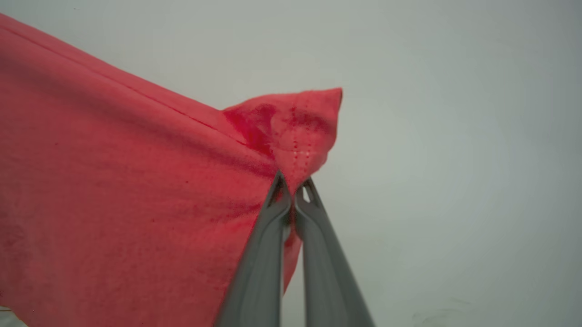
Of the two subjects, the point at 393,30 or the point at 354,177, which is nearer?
the point at 393,30

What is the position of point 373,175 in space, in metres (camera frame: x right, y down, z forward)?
(0.121, 0.020, 0.325)

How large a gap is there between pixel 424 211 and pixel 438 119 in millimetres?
137

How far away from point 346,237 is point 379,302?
148mm

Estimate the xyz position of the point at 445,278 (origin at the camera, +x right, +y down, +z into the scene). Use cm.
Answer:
(26.2, 19.7, 36.6)

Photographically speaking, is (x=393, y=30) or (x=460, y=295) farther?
(x=460, y=295)

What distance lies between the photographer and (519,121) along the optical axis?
11.10 inches

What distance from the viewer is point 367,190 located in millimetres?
332

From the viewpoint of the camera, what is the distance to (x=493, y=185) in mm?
318

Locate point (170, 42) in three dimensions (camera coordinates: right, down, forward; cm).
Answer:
(-14.9, -14.9, 27.4)

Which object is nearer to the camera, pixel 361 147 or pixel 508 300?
pixel 361 147

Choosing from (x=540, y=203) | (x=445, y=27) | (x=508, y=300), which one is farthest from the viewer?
(x=508, y=300)

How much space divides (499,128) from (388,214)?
0.189m

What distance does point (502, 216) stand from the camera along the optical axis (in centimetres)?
33.0

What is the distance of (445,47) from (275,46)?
209 millimetres

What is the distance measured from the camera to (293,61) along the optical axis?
11.40 inches

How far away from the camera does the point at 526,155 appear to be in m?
0.301

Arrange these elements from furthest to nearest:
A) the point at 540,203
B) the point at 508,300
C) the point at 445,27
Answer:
the point at 508,300, the point at 540,203, the point at 445,27

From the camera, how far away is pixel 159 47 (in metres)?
0.274

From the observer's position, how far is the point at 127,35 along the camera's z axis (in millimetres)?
270

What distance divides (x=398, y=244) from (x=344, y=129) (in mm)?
206

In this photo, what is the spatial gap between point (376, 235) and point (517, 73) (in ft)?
0.933

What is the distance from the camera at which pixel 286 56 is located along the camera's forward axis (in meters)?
0.288
